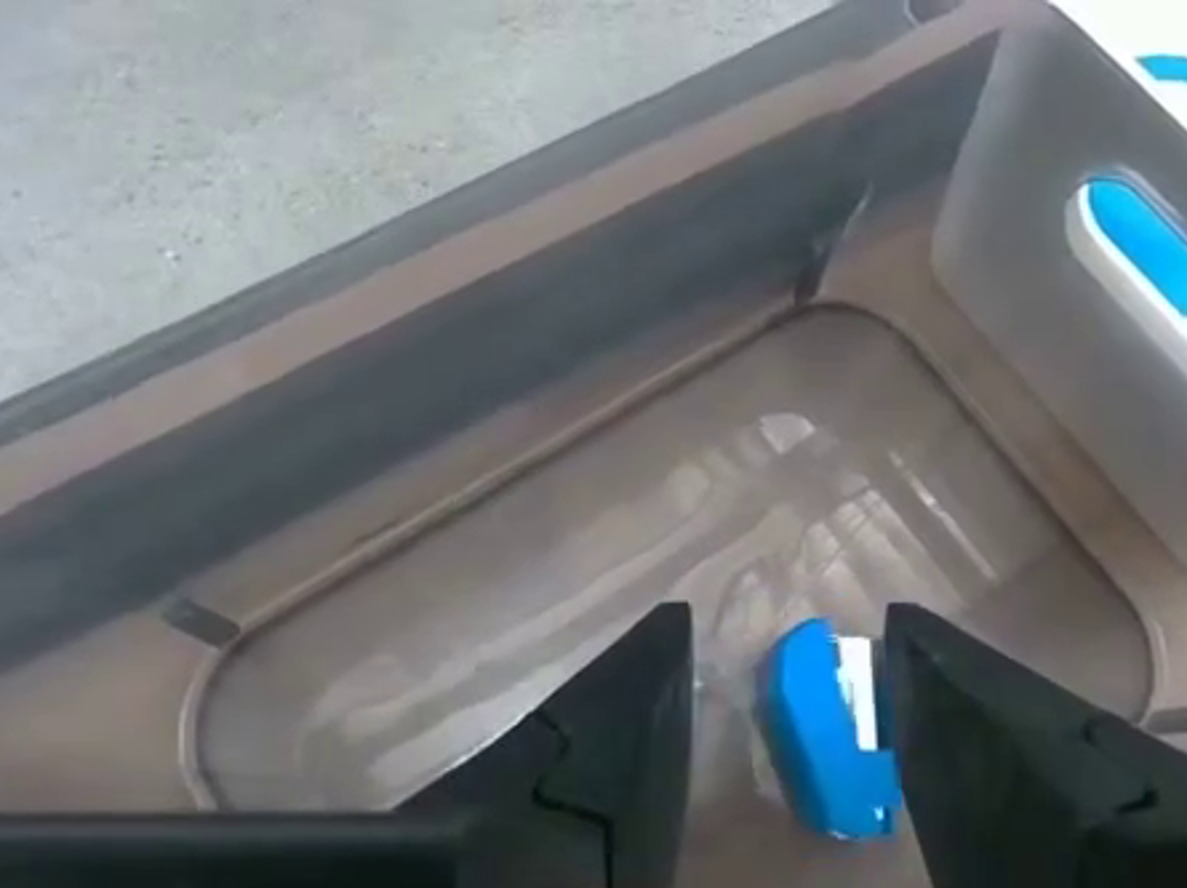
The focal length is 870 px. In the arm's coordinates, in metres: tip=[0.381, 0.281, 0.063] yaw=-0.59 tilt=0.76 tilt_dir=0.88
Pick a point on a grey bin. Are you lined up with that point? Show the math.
Grey bin: pixel (526, 614)
Spot straight below the gripper: (733, 720)
Offset right in the image ≈ -0.042 m
Offset up in the image ≈ 0.020 m
Image right, in the arm's axes = (cos(yaw), sin(yaw)) = (cos(-0.59), sin(-0.59)) = (0.831, -0.556)
Image up, in the arm's axes = (-sin(yaw), cos(yaw)) = (0.556, 0.831)
Move = offset right × image right + offset up × image up = -0.042 × (0.831, -0.556) + 0.020 × (0.556, 0.831) = (-0.024, 0.040) m
Target = tip + move = (0.381, 0.281) + (-0.024, 0.040) = (0.357, 0.321) m
Distance to move = √((-0.024)² + 0.040²) = 0.047 m
Lined up (within 0.02 m)? 0.047 ≥ 0.02, so no
